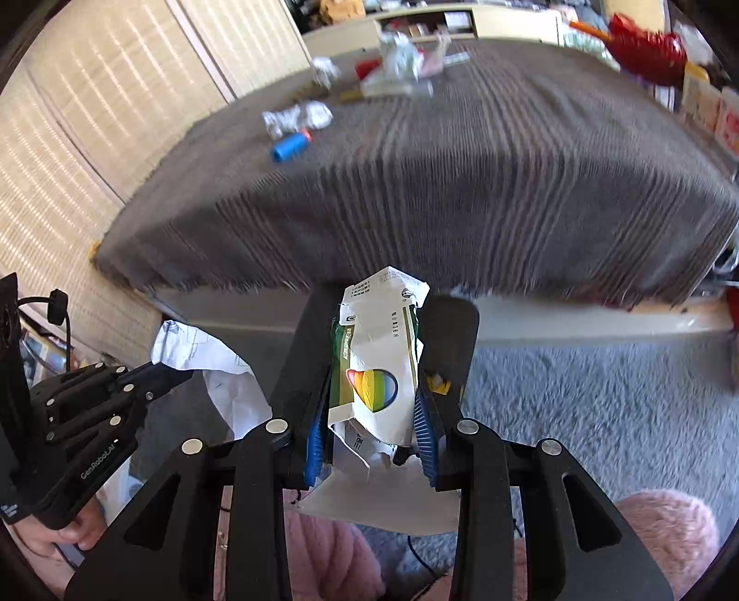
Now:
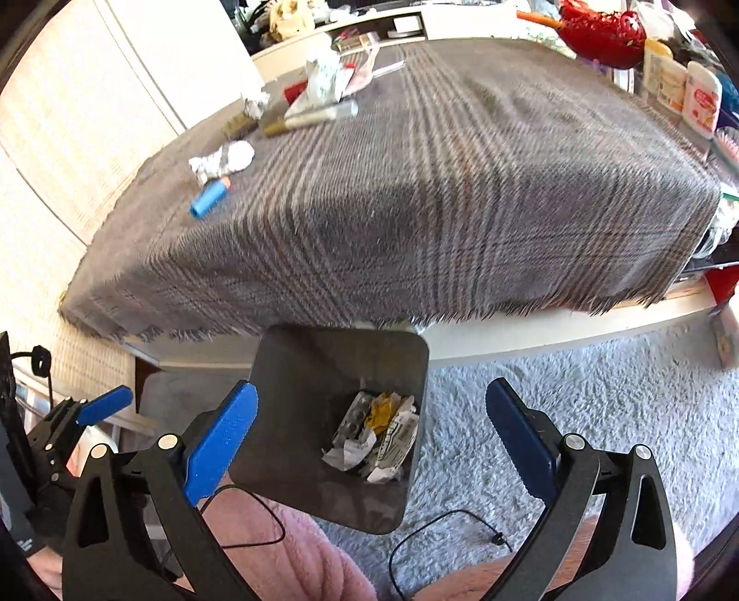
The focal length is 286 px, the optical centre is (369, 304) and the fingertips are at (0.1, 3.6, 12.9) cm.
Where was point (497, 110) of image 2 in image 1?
[557, 106]
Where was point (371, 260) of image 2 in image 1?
[445, 218]
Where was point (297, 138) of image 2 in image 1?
[375, 107]
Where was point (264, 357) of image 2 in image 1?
[314, 317]
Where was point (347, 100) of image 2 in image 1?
[423, 79]
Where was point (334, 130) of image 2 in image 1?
[412, 104]
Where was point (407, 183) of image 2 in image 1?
[489, 151]
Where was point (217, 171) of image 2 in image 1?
[293, 126]
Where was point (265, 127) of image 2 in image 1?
[341, 95]
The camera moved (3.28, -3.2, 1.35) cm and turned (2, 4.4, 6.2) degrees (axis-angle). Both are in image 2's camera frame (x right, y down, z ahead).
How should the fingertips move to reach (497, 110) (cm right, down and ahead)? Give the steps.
In image 1: (557, 106)
Lens distortion: too large to triangulate
Estimated depth ≈ 16.4 cm
Right of the camera ≈ 9.8 cm
Down from the camera ≈ -14.8 cm
From the fingertips = (right, down, depth) − fingertips = (9.8, -14.8, 16.4) − (0.1, 3.6, 12.9) = (9.7, -18.4, 3.5) cm
Between the fingers? no
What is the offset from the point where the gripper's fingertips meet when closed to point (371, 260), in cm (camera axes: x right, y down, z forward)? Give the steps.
In image 1: (445, 218)
Lens distortion: too large to triangulate
Estimated depth ≈ 19.3 cm
Right of the camera = (x − centre x) × depth ÷ focal length = (371 − 369) × 19.3 ÷ 286 = 0.1 cm
Down from the camera = (y − centre y) × depth ÷ focal length = (260 − 304) × 19.3 ÷ 286 = -3.0 cm
From the fingertips = (right, down, depth) − fingertips = (0.1, -3.0, 19.3) − (0.1, 3.6, 12.9) = (0.0, -6.6, 6.4) cm
Between the fingers? no
